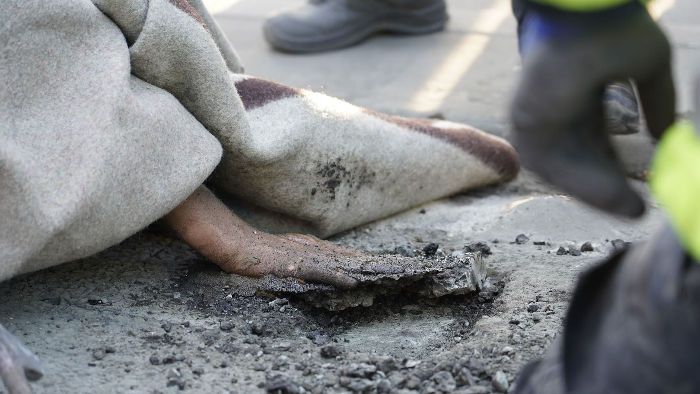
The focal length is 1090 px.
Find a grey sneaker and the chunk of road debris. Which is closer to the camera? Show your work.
Grey sneaker: pixel (621, 108), depth ≈ 137.6 cm
Chunk of road debris: pixel (365, 277), depth ≈ 106.2 cm
Compare the depths: 106.2 < 137.6
Answer: chunk of road debris
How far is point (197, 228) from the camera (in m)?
1.10
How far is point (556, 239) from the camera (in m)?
1.22
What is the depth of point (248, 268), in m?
1.09
